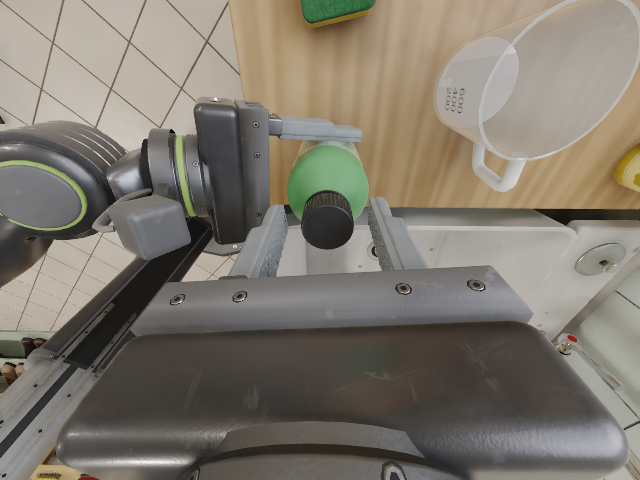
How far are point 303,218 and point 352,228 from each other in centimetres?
3.1

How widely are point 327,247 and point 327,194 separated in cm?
3.5

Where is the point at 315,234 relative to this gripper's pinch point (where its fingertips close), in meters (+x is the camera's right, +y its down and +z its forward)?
(-0.008, 0.015, -0.011)

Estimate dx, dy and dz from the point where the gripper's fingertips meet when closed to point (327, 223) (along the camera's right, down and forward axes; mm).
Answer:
(0, 8, -16)

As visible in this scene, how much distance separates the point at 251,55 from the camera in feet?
0.81

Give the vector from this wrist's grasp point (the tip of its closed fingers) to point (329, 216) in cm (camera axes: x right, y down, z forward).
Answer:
(0.1, 0.4, -1.9)

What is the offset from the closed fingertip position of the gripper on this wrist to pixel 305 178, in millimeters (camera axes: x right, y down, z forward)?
(-15, -27, 8)

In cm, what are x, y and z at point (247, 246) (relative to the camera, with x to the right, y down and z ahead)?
(-3.7, 0.3, 12.0)

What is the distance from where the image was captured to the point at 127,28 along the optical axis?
0.89 m

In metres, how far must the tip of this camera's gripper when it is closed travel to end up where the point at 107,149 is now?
0.16

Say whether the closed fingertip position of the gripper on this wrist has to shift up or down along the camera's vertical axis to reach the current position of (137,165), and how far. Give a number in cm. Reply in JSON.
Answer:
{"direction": "up", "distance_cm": 3.0}

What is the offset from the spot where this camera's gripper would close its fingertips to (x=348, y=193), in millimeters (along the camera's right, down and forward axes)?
(16, -15, 5)

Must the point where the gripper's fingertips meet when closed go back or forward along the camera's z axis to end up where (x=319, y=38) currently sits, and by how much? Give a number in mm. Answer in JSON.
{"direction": "forward", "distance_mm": 76}

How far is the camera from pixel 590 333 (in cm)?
46.2

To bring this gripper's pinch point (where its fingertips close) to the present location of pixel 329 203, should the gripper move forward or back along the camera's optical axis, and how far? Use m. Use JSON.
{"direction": "back", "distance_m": 0.022}

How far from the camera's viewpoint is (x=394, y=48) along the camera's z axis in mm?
242

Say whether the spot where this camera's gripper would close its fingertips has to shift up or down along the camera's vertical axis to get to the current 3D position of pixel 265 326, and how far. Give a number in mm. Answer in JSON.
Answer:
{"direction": "down", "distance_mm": 42}

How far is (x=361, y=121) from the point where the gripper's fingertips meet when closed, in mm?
177

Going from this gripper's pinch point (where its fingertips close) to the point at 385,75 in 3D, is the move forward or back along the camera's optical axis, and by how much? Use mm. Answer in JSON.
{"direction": "forward", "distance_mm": 92}

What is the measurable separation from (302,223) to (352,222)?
3.1cm
